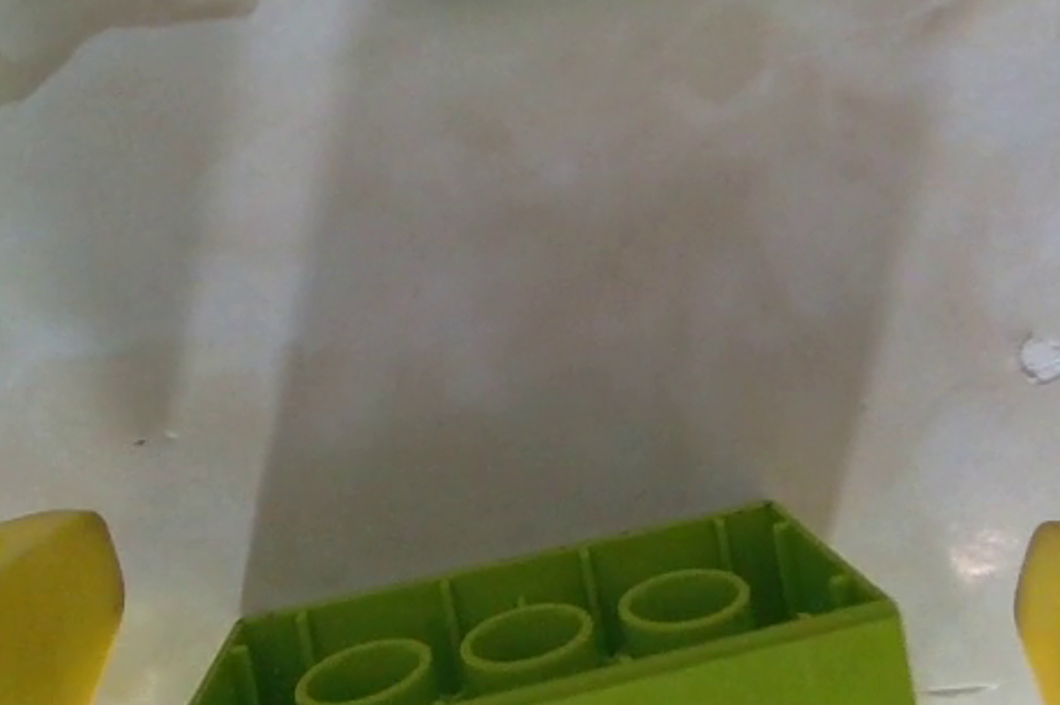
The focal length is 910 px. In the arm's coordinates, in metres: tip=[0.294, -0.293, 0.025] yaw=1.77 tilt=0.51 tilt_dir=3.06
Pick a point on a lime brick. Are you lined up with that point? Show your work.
Lime brick: at (600, 690)
Spot straight below the gripper: (568, 564)
Error right in the image ~ 0.000 m
Error up in the image ~ -0.004 m
Image right, in the arm's axes = (cos(yaw), sin(yaw)) = (cos(1.77), sin(1.77)) = (-0.198, 0.980)
Image up, in the arm's axes = (-sin(yaw), cos(yaw)) = (-0.980, -0.198)
Move = error right * image right + error up * image up = 0.000 * (-0.198, 0.980) + (-0.004) * (-0.980, -0.198) = (0.004, 0.001) m
Goal = tip + move = (0.294, -0.293) + (0.004, 0.001) = (0.298, -0.292) m
Length of the move = sqrt(0.004**2 + 0.001**2) = 0.004 m
Lined up (within 0.02 m)? 0.004 < 0.02, so yes
